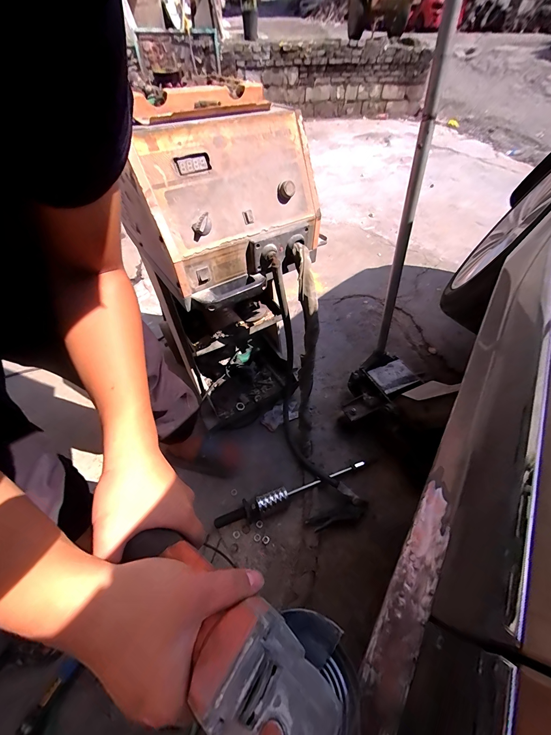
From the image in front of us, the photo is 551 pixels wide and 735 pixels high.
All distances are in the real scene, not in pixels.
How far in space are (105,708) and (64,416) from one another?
0.879 m

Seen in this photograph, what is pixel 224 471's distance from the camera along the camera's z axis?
96.3cm

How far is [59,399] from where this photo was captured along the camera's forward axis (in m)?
1.121

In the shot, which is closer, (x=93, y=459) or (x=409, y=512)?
(x=409, y=512)

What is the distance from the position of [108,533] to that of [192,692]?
12.7 centimetres

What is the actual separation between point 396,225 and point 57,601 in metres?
2.444

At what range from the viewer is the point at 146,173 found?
0.473m

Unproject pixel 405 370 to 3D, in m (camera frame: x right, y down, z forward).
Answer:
(0.487, 0.010, 1.020)

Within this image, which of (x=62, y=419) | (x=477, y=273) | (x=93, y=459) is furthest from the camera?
(x=62, y=419)

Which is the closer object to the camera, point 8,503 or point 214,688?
point 214,688

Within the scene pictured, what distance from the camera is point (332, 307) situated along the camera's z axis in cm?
151.6

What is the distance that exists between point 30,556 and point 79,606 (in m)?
0.053

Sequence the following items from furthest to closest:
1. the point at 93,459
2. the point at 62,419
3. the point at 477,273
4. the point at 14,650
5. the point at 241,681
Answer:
the point at 62,419, the point at 93,459, the point at 477,273, the point at 14,650, the point at 241,681

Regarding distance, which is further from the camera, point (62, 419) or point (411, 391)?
point (62, 419)

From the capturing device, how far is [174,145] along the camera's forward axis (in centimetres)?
48.5

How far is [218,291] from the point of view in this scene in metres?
0.617

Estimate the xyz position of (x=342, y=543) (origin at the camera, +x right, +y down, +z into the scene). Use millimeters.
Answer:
(200, 531, 823)

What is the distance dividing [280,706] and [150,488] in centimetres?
18.4

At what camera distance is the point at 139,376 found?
322 millimetres

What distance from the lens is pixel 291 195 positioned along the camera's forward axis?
597 millimetres

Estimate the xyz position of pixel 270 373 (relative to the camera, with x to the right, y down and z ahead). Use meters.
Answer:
(-0.020, 0.023, 1.109)

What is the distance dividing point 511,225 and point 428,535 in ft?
3.577

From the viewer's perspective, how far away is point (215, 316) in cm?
89.0
